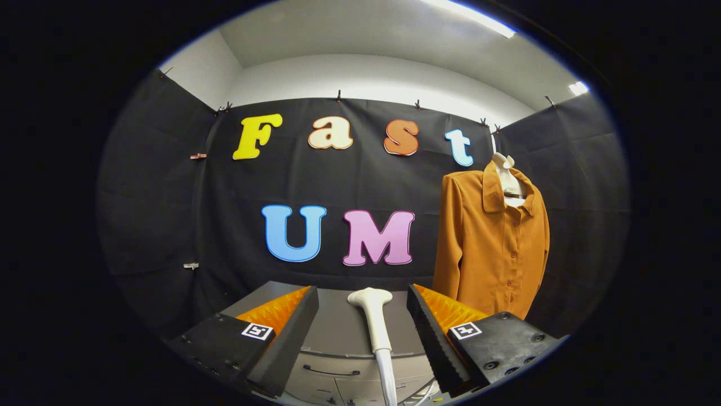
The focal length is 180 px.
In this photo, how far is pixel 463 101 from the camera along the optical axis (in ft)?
3.591

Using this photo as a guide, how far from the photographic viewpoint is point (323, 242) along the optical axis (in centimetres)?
85.4

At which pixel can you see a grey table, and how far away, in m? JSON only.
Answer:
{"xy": [338, 326], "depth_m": 0.331}

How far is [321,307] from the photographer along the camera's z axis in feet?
1.334

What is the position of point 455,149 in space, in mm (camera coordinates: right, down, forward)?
(583, -444, 1017)

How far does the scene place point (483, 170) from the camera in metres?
1.041

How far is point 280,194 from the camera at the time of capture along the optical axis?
83.1cm

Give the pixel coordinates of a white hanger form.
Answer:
[506, 177]

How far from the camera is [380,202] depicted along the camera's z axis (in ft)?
2.993

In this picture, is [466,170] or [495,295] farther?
[466,170]

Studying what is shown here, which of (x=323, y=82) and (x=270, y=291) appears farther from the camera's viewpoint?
(x=323, y=82)

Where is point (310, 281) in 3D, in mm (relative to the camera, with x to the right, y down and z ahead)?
(-270, 401, 825)

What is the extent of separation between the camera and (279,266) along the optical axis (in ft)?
2.664

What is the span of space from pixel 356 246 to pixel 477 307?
629 millimetres

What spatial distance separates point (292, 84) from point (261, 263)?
130.3 cm

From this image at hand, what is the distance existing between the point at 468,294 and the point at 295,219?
2.565ft

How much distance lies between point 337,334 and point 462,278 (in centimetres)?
31.6

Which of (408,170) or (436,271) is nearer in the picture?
(436,271)

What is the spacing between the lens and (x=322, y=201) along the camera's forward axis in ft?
2.846

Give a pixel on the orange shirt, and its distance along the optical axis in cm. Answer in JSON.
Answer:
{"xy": [492, 242], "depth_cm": 37.5}

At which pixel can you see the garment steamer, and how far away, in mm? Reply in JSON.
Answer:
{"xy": [375, 322], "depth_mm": 292}

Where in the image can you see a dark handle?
[331, 370]
